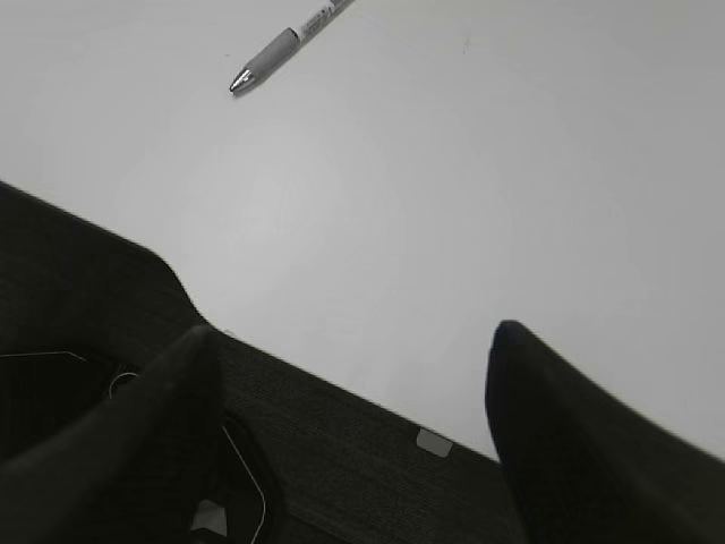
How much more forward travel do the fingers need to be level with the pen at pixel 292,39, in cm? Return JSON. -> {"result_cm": 26.8}
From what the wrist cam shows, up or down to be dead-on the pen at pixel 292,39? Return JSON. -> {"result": "up"}
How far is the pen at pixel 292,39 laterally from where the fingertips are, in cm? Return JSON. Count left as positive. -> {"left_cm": 3.6}
